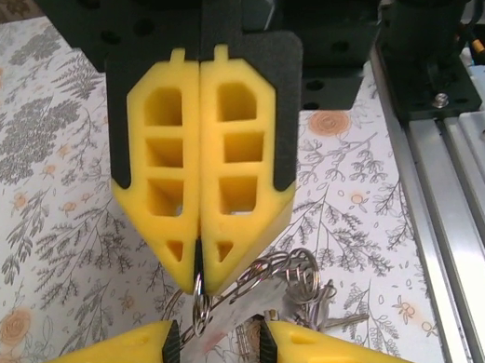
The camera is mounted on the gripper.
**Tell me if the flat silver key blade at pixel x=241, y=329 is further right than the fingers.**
Yes.

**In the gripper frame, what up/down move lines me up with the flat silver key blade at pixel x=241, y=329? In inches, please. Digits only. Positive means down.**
4.7

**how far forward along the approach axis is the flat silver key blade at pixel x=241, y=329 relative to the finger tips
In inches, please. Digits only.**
4.8

